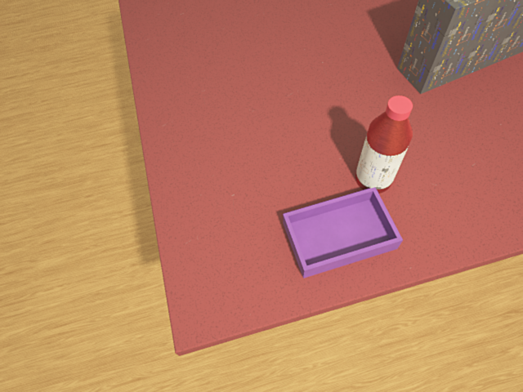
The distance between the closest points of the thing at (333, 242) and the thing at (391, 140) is 7 millimeters.
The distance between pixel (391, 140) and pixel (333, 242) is 171 millimeters.
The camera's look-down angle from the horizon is 60 degrees.
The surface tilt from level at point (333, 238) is 0 degrees.
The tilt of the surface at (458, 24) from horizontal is 90 degrees.
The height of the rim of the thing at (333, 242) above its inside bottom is 26 millimeters.
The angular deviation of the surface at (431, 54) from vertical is 0 degrees.
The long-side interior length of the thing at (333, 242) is 135 millimeters.
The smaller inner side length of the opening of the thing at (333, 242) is 81 millimeters.
